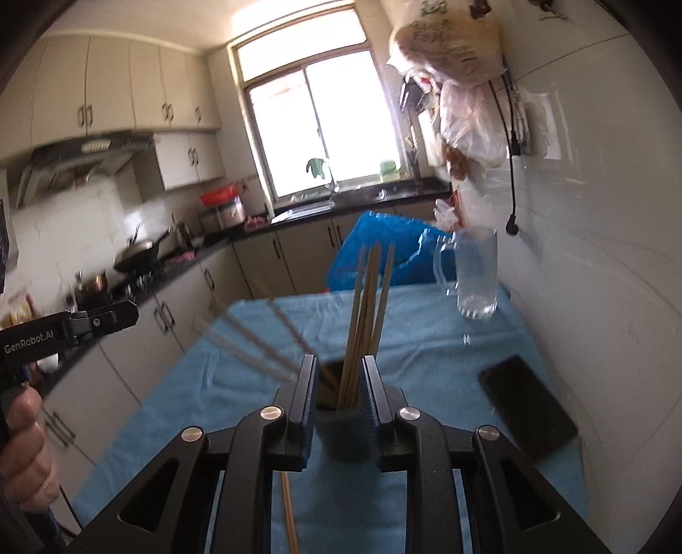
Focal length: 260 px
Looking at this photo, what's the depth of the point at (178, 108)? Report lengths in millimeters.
Approximately 1268 millimeters.
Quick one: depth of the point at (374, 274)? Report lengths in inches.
Approximately 9.9 inches.
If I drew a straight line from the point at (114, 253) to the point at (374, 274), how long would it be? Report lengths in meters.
Approximately 1.770 meters.
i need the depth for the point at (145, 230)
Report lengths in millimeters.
Approximately 1491 millimeters.
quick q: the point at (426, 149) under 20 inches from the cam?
Nope.
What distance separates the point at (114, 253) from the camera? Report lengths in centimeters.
Approximately 121.8 centimeters.
